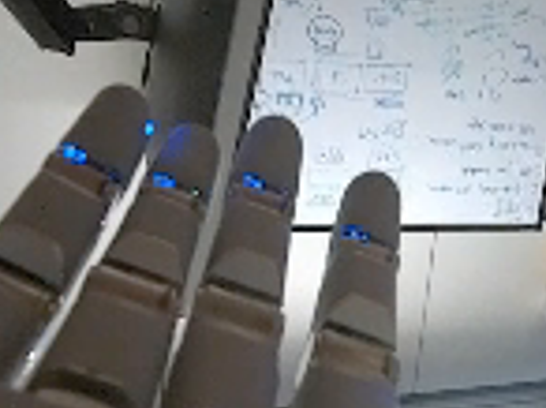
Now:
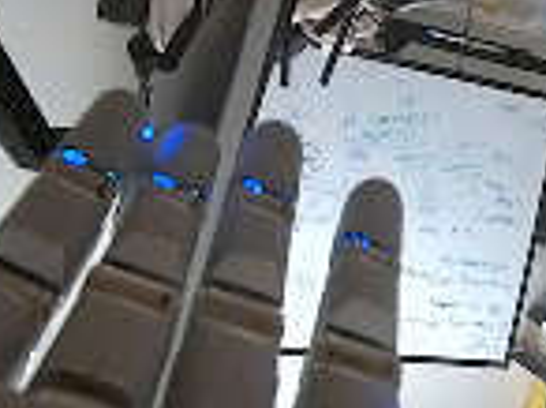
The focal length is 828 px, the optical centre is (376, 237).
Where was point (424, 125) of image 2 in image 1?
out of view
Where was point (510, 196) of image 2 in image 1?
[537, 55]
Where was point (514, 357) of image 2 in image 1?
out of view
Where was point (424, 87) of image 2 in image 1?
out of view
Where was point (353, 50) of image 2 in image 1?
out of view
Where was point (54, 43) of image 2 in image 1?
out of view
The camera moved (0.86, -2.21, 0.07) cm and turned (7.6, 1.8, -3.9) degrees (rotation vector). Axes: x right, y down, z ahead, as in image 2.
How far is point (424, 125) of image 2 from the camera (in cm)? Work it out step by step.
Match in image 1: out of view, so can't triangulate
Depth ~ 221.8 cm
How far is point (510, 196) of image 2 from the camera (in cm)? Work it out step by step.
Match in image 1: (537, 55)
Lens distortion: small, but non-square pixels can throw off triangulation
Depth ~ 239.6 cm
